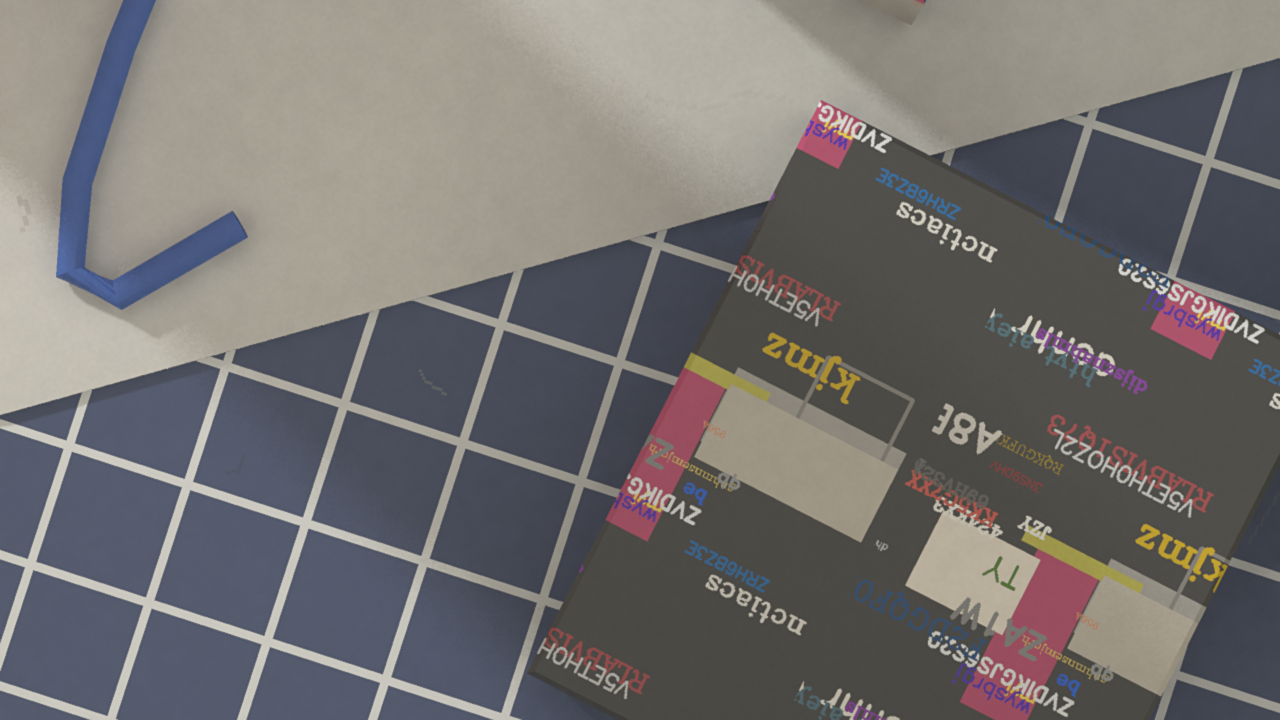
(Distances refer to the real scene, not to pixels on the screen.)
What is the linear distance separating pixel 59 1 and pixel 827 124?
0.115 metres

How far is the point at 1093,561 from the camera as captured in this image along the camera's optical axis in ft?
2.120

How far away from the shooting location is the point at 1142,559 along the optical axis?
25.44 inches

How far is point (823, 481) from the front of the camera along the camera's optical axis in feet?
2.121

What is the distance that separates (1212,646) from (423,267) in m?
0.126

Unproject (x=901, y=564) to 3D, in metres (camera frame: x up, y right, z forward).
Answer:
(-0.028, 0.036, 0.646)

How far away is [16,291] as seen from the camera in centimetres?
67.5

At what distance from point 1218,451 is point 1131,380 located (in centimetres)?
1.5

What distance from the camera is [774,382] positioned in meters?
0.647

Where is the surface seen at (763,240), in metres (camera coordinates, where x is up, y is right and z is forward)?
(0.016, 0.017, 0.647)

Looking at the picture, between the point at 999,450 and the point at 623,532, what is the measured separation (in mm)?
53

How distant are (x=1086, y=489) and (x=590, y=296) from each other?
3.13 inches

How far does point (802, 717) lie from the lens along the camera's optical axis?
2.120ft

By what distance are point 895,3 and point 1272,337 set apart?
0.070m

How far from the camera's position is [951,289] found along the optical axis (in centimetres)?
64.7

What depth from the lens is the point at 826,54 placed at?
67.5cm

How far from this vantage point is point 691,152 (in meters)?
0.675

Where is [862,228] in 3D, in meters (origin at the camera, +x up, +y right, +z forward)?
(0.018, 0.031, 0.647)
